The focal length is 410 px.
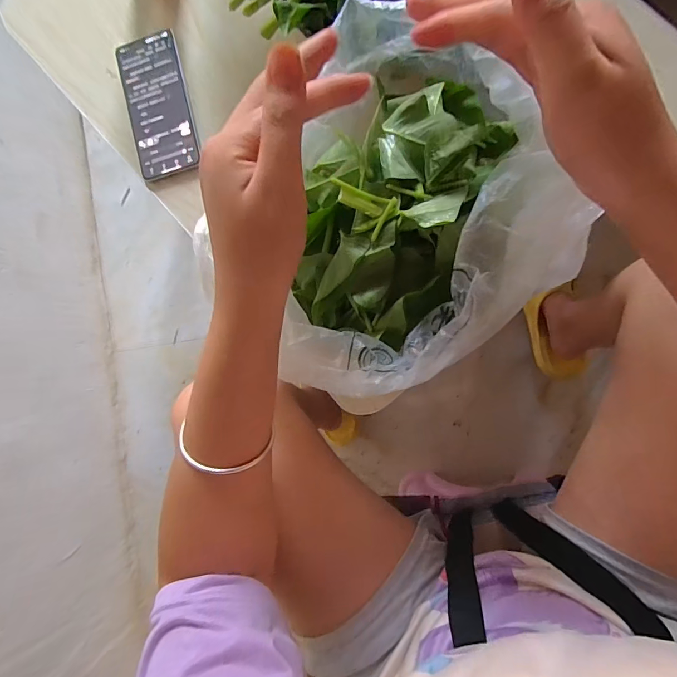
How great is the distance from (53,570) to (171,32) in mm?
873

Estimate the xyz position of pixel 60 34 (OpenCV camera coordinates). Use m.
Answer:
(-0.345, -0.378, 0.505)

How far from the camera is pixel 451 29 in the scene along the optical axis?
0.656 feet

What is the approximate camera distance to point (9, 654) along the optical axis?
64.0 cm

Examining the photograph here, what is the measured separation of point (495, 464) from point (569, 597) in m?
0.463

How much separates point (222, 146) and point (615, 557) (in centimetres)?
46.2

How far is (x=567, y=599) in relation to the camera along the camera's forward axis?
0.360 meters

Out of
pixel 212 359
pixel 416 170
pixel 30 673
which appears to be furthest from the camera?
pixel 30 673

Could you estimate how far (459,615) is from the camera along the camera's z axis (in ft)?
1.215

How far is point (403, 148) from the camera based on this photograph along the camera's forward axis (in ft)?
1.050

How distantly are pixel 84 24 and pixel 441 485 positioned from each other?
89.7cm

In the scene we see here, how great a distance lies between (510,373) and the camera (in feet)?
2.615

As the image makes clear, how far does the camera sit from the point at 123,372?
3.068 feet

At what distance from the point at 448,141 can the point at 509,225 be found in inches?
3.26

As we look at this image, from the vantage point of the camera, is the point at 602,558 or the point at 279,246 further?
the point at 602,558

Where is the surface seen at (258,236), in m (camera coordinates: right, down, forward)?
(-0.039, -0.050, 0.199)

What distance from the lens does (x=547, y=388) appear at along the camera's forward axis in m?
0.787

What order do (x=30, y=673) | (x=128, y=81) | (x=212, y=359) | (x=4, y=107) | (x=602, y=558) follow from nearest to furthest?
(x=212, y=359) → (x=602, y=558) → (x=128, y=81) → (x=30, y=673) → (x=4, y=107)

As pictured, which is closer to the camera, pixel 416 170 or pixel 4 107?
pixel 416 170

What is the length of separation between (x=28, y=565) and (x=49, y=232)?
640mm

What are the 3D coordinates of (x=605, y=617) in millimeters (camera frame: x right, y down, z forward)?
(226, 236, 344)

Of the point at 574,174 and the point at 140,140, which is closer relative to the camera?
the point at 574,174

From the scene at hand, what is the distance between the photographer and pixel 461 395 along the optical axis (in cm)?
82.1
